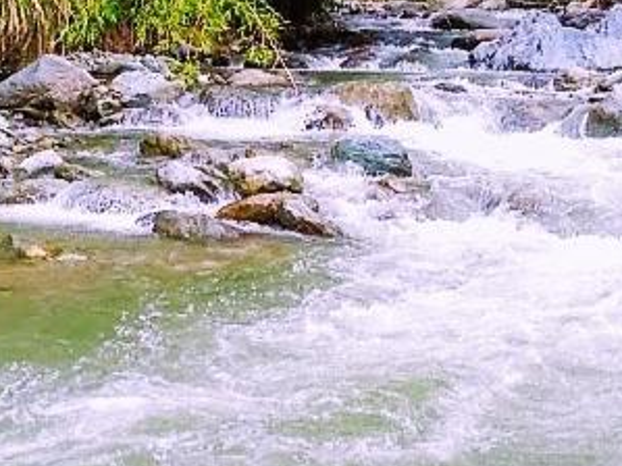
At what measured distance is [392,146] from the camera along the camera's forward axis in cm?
833

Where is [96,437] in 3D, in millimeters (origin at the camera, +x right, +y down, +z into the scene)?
(-587, 562, 3793)

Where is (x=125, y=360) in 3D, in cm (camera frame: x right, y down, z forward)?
(-61, 42, 453)

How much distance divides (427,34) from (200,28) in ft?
33.2

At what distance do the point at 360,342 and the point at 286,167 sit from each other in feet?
9.73

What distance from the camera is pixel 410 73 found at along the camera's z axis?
13.2m

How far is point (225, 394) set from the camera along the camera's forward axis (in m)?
4.25

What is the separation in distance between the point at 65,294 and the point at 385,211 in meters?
2.33

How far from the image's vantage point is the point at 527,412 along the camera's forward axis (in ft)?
13.7

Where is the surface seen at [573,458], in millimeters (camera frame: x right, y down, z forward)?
(677, 587, 3824)

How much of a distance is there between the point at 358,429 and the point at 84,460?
0.79 m

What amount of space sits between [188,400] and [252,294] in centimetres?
141

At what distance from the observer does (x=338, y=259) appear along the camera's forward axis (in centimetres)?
625

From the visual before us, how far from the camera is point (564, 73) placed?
12294 mm

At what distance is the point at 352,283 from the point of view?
5.77 metres

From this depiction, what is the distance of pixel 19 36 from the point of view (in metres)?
10.7

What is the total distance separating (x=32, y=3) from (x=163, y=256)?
478cm

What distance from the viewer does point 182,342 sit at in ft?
15.7
